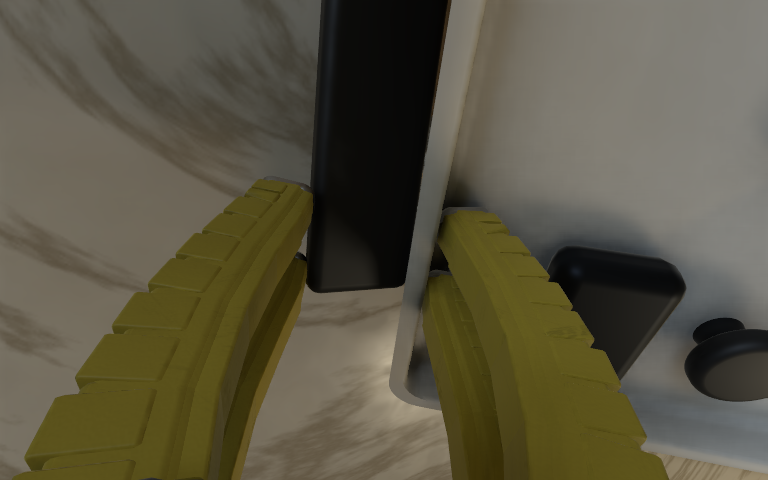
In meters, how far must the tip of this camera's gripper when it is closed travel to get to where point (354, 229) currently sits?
0.011

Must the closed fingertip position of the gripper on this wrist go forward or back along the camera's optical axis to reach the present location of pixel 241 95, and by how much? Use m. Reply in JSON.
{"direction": "forward", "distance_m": 0.039}

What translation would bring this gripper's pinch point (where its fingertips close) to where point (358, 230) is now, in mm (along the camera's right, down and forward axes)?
(-5, -8, 2)

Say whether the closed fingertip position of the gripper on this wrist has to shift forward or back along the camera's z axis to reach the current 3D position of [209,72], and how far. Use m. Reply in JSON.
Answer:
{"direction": "forward", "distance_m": 0.032}

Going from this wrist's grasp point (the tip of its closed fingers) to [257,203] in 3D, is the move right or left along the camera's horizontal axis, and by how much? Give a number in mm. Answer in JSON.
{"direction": "left", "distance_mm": 34}

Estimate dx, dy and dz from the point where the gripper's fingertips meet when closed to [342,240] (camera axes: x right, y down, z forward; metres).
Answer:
(-0.011, -0.004, 0.001)

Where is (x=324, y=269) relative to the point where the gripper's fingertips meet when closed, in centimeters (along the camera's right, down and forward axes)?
(-1.8, 0.7, 0.2)

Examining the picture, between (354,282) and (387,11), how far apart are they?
98 mm

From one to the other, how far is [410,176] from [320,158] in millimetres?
36

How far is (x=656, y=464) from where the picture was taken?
0.216 ft

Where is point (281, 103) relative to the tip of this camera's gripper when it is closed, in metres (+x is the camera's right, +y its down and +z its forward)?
(-0.047, -0.073, 0.047)

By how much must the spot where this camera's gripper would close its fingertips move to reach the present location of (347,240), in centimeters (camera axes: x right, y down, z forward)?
(-0.9, -0.4, 0.2)

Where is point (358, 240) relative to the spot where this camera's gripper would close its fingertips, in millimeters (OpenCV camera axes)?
(-5, -4, 3)

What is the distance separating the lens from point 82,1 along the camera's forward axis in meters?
0.155

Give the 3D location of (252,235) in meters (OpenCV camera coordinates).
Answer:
(-0.035, -0.001, 0.104)

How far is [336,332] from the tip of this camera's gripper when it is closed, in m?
0.120

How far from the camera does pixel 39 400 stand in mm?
196

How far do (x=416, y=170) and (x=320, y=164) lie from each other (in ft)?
0.124

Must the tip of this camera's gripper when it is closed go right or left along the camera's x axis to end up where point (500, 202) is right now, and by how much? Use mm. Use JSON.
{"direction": "right", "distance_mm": 48}

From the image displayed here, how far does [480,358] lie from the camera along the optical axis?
0.392 ft
